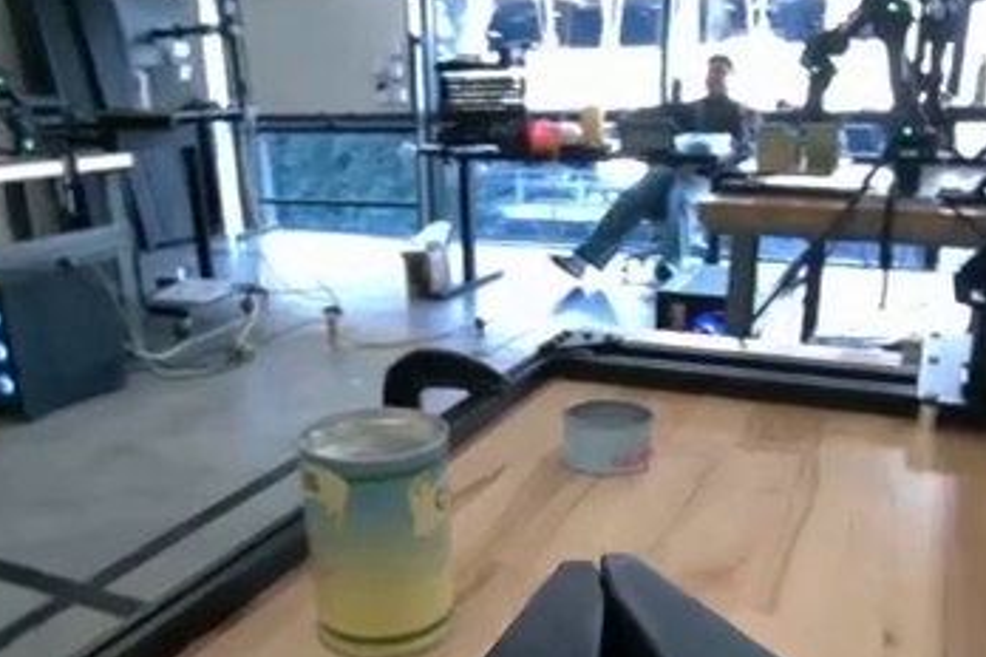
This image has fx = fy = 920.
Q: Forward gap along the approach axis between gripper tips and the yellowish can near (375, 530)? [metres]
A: 0.27m
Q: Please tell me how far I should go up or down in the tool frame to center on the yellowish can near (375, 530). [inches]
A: Down by 5in
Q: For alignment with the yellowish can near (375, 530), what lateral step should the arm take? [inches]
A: Left by 3in
